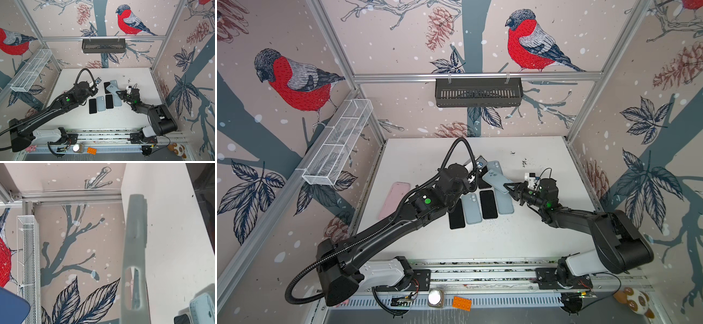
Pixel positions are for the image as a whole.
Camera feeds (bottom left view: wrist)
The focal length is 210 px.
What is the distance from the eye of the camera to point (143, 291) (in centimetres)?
8.6

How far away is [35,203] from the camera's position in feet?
2.88

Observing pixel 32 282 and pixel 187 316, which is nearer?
pixel 187 316

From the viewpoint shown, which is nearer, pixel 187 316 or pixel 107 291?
pixel 187 316

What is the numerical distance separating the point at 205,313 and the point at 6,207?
817 mm

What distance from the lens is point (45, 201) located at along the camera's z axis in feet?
2.88

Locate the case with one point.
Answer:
(137, 292)

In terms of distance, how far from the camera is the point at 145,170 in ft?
1.60

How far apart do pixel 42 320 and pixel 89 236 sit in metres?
0.33

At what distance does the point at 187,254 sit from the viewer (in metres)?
0.31

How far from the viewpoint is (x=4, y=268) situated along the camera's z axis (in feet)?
2.72

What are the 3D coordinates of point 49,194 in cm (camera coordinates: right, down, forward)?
(-21.0, -17.6, 87.1)

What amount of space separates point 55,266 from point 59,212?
198mm

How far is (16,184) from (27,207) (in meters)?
0.08

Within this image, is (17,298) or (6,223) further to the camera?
(6,223)

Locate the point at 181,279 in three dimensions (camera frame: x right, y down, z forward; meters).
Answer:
(0.124, 0.055, 0.332)

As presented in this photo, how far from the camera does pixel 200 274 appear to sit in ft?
0.88

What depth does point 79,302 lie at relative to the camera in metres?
0.81
